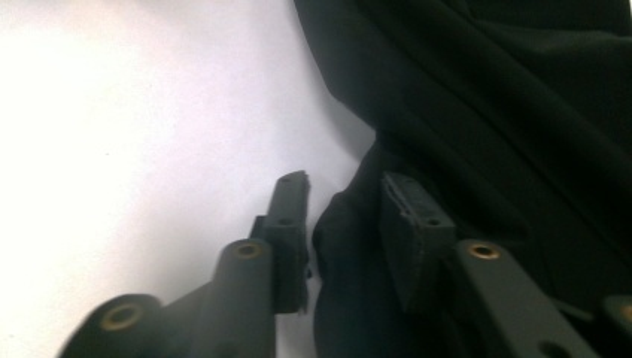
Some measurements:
<question>Kindly provide the distance between the spot at pixel <206, 57> and the spot at pixel <66, 57>. Answer in cm. A rough figure will do. Answer in a sentence.</question>
<answer>In the real scene, the spot at pixel <206, 57> and the spot at pixel <66, 57> are separated by 6 cm, point to point.</answer>
<question>Checking: how far is the spot at pixel <66, 57> from my camera right now? Answer in cm. A rough figure will do. Answer in a sentence.</question>
<answer>The camera is separated from the spot at pixel <66, 57> by 14 cm.</answer>
<question>If I'm looking through this camera, how far away is the spot at pixel <283, 105>? Answer in cm. A rough figure will do. Answer in a sentence.</question>
<answer>The camera sees the spot at pixel <283, 105> at a depth of 14 cm.</answer>
<question>the depth at the spot at pixel <164, 70>? Answer in cm. A rough figure will do. Answer in a sentence.</question>
<answer>The camera sees the spot at pixel <164, 70> at a depth of 14 cm.</answer>
